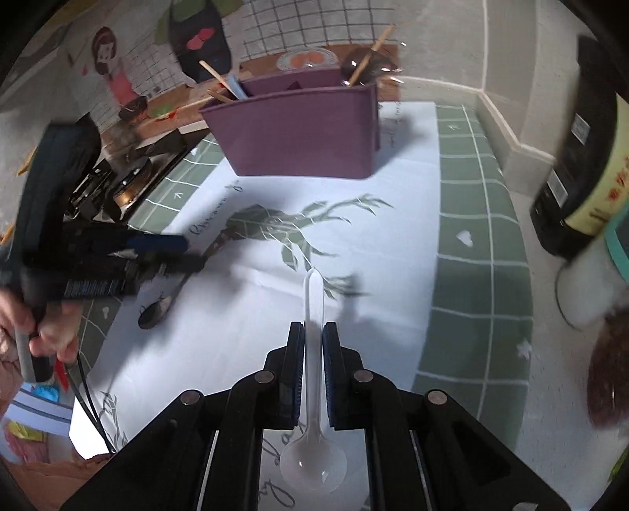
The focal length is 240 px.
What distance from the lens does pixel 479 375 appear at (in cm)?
11.5

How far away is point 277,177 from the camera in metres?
0.270

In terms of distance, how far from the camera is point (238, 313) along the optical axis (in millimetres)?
183

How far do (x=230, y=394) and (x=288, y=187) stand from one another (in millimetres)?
229

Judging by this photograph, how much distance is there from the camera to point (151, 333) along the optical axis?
18.8 cm

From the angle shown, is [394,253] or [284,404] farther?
[394,253]

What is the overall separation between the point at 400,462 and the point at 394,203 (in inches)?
8.32

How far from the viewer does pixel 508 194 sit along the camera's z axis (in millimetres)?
175

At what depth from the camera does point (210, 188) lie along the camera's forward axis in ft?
0.951

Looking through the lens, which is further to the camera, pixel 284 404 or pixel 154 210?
pixel 154 210

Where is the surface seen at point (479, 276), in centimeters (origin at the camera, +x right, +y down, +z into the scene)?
(12.7, 0.7, 15.4)

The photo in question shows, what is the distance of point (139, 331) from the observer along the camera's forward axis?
192 mm

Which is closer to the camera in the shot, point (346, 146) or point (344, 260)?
point (344, 260)

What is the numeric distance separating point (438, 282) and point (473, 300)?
3.1 centimetres

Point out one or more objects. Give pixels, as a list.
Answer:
- clear plastic spoon (313, 441)

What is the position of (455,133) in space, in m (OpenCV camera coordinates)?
(0.187, -0.176, 0.244)

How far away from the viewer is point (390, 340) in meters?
0.150

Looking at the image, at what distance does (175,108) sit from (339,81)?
541 millimetres
